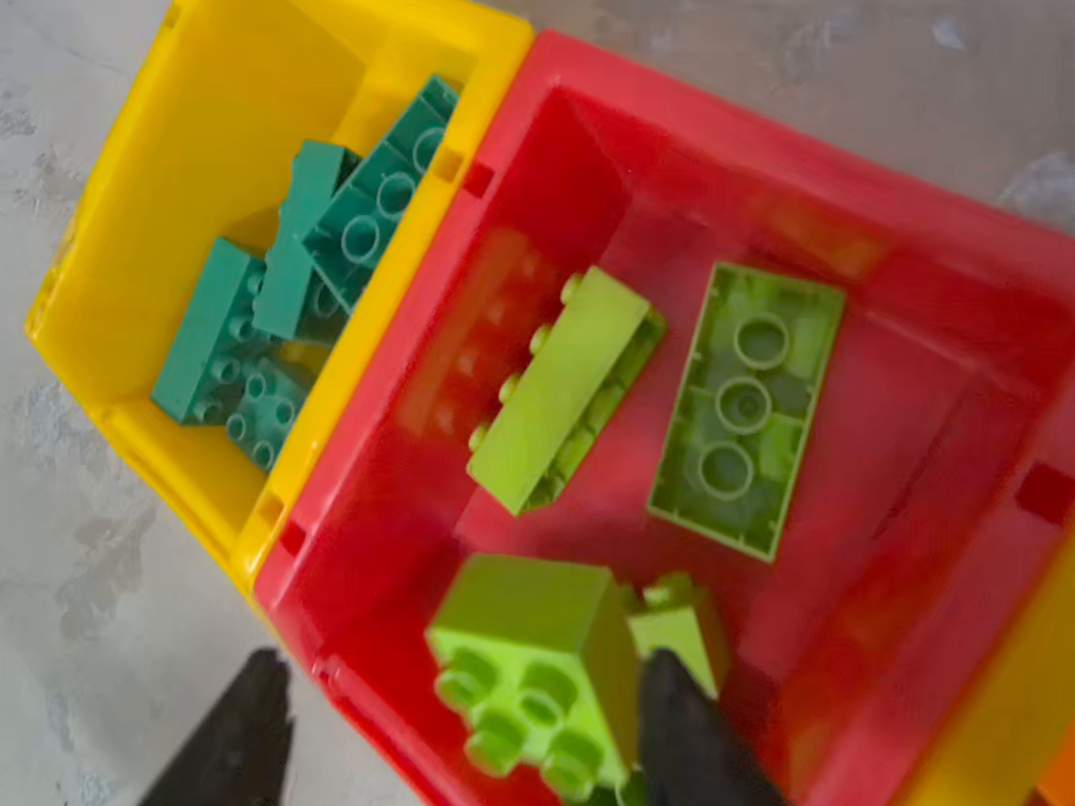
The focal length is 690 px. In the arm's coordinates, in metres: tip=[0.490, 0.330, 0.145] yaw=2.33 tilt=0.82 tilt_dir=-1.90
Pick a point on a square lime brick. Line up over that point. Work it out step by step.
Square lime brick: at (527, 670)
Where the gripper would land: (531, 653)
Error right in the picture ~ -0.001 m
Error up in the picture ~ -0.003 m
Picture right, in the arm's axes = (cos(yaw), sin(yaw)) = (cos(2.33), sin(2.33)) = (-0.688, 0.725)
Picture up, in the arm's axes = (-sin(yaw), cos(yaw)) = (-0.725, -0.688)
Move = error right * picture right + error up * picture up = -0.001 * (-0.688, 0.725) + (-0.003) * (-0.725, -0.688) = (0.003, 0.001) m
Target = tip + move = (0.490, 0.330) + (0.003, 0.001) = (0.493, 0.331) m
Length of the move = sqrt(0.003**2 + 0.001**2) = 0.003 m
Lined up to begin with (within 0.02 m)? 0.003 < 0.02, so yes
